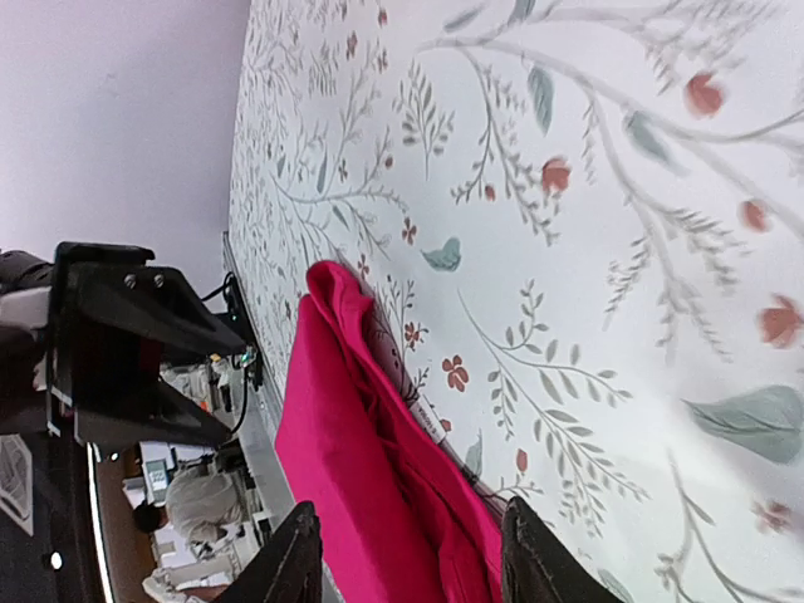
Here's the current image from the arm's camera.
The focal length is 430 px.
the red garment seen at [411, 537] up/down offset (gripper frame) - 10.2 cm down
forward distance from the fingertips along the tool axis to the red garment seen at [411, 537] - 6.1 cm
